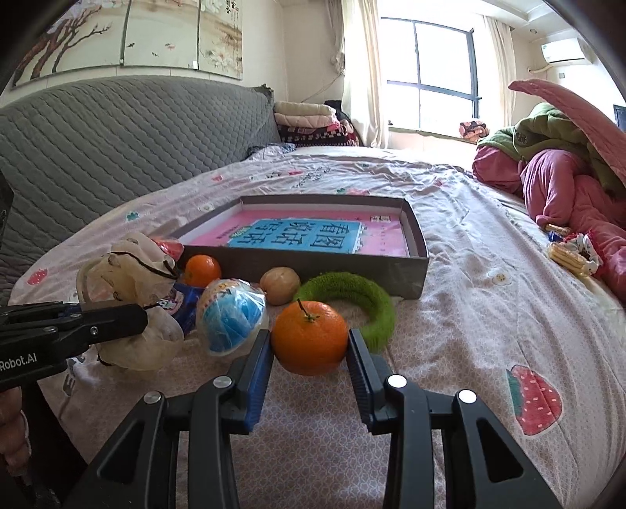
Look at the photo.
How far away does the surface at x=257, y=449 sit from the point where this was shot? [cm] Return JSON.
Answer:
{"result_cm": 9.9}
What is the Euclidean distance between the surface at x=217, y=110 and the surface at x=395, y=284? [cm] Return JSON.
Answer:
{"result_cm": 138.6}
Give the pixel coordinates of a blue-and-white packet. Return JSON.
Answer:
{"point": [231, 313]}
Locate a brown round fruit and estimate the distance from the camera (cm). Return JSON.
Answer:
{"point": [280, 285], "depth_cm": 19.0}
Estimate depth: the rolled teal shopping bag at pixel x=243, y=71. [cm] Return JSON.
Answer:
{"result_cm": null}
